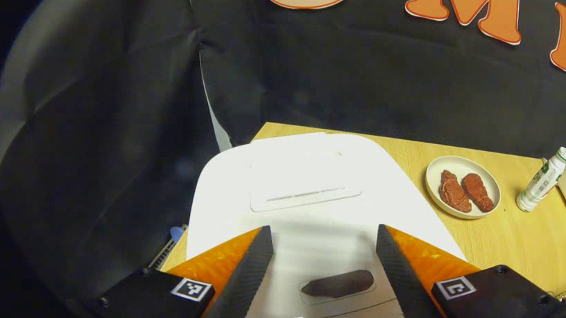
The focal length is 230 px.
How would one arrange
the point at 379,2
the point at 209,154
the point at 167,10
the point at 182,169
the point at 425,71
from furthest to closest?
1. the point at 209,154
2. the point at 182,169
3. the point at 167,10
4. the point at 425,71
5. the point at 379,2

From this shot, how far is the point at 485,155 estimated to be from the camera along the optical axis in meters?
0.44

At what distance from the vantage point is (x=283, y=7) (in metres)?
0.50

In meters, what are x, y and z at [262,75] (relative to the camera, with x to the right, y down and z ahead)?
(-0.080, -0.324, 0.721)

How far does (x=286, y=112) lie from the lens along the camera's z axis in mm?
774

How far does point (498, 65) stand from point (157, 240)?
4.423 feet

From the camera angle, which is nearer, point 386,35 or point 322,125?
point 386,35

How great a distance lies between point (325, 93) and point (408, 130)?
11.66 inches

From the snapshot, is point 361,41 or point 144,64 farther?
point 144,64

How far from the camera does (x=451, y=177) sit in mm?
392

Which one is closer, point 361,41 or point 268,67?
point 361,41

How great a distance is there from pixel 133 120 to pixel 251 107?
0.45 meters

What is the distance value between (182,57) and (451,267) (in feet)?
2.85

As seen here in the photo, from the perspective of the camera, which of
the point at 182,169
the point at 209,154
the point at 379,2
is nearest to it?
the point at 379,2

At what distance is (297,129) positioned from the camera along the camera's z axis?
645 mm

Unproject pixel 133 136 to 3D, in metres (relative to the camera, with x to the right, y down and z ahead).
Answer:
(-0.480, -0.066, 0.584)

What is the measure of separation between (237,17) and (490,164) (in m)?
0.94

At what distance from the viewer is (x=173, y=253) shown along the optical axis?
13.49 inches

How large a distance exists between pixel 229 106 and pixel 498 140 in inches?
39.84

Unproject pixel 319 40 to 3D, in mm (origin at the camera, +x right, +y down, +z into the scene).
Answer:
(89, -374, 530)

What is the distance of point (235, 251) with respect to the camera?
0.414ft

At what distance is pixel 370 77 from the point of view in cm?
54.6

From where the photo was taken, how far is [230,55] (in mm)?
691
